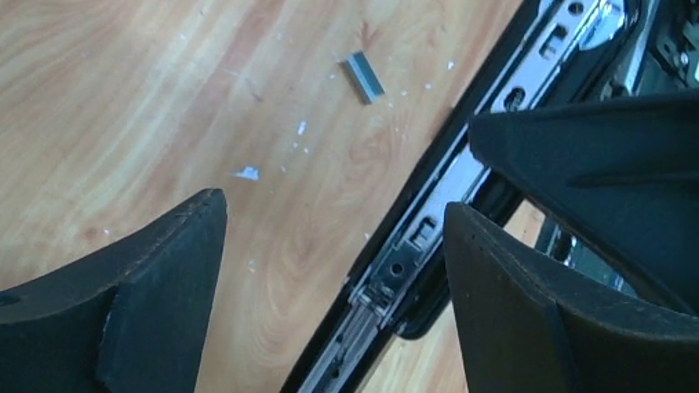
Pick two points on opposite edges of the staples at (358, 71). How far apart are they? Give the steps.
True size ≈ 3.2 cm
Edges: (349, 55), (374, 99)
Size in the image = √((374 - 349)² + (99 - 55)²) = 51 px
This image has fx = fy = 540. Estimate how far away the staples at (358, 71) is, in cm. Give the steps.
Depth = focal length × true size / size in the image = 540 × 3.2 / 51 = 33.9 cm
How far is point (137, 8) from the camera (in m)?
0.272
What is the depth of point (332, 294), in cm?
31.9
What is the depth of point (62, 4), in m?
0.255
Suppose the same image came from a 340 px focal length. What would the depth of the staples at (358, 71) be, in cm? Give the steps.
Depth = focal length × true size / size in the image = 340 × 3.2 / 51 = 21.3 cm
